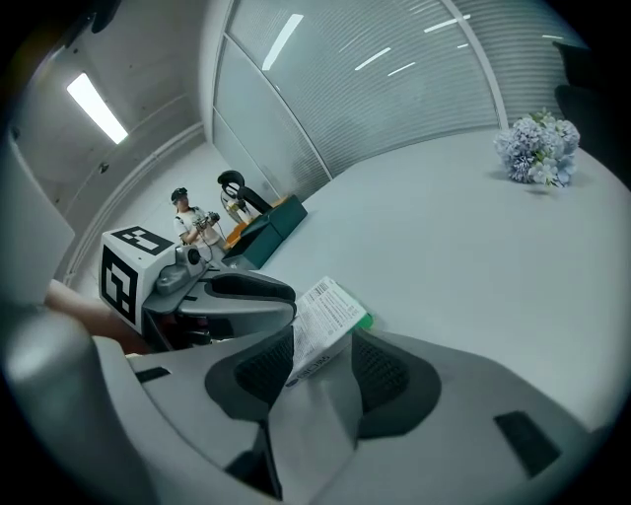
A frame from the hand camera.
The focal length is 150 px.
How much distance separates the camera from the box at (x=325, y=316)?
13.5 cm.
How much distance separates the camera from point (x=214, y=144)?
236.4 cm.
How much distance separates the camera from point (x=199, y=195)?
259.9 cm.
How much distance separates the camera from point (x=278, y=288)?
17.0 cm.
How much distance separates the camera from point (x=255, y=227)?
50.3 cm.
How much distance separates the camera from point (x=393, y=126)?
58.7 cm.
